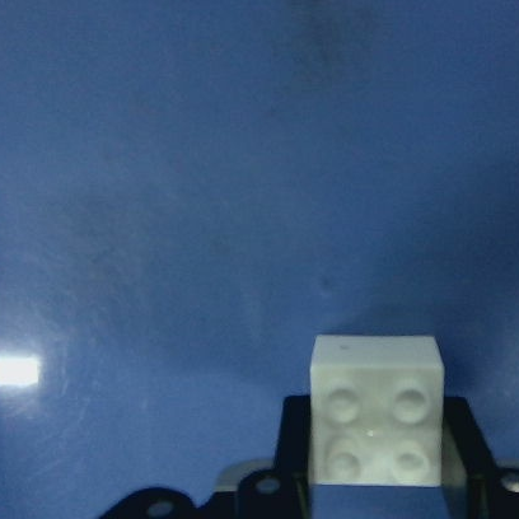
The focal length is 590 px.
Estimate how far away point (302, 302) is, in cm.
15.5
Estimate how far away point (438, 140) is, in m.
0.146
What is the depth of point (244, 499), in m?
0.108
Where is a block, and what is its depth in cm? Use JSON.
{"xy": [375, 386], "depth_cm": 13.8}
